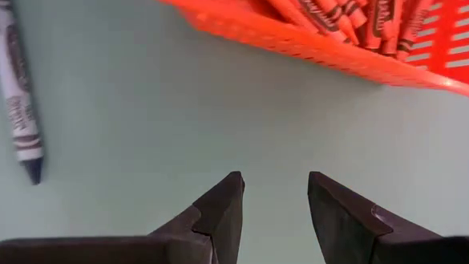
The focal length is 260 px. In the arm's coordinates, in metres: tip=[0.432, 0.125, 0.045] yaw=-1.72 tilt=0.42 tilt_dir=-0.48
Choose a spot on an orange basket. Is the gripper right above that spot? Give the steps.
Orange basket: pixel (442, 61)
Going straight down, the gripper lands at: (260, 176)
Offset right in the image ~ 0.097 m
Offset up in the image ~ 0.062 m
Image right, in the arm's axes = (cos(yaw), sin(yaw)) = (cos(-1.72), sin(-1.72)) = (-0.149, -0.989)
Image up, in the arm's axes = (-sin(yaw), cos(yaw)) = (0.989, -0.149)
Move = offset right * image right + offset up * image up = 0.097 * (-0.149, -0.989) + 0.062 * (0.989, -0.149) = (0.047, -0.105) m
New position = tip + move = (0.432, 0.125) + (0.047, -0.105) = (0.479, 0.020) m
Length of the move = sqrt(0.047**2 + (-0.105)**2) = 0.115 m
Lined up (within 0.02 m)? 0.115 >= 0.02, so no
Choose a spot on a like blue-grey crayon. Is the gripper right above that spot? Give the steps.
Like blue-grey crayon: pixel (16, 97)
Going straight down, the gripper lands at: (260, 176)
Offset right in the image ~ -0.113 m
Offset up in the image ~ 0.039 m
Image right, in the arm's axes = (cos(yaw), sin(yaw)) = (cos(-1.72), sin(-1.72)) = (-0.149, -0.989)
Image up, in the arm's axes = (-sin(yaw), cos(yaw)) = (0.989, -0.149)
Move = offset right * image right + offset up * image up = -0.113 * (-0.149, -0.989) + 0.039 * (0.989, -0.149) = (0.055, 0.106) m
New position = tip + move = (0.432, 0.125) + (0.055, 0.106) = (0.487, 0.231) m
Length of the move = sqrt(0.055**2 + 0.106**2) = 0.119 m
Lined up (within 0.02 m)? 0.119 >= 0.02, so no
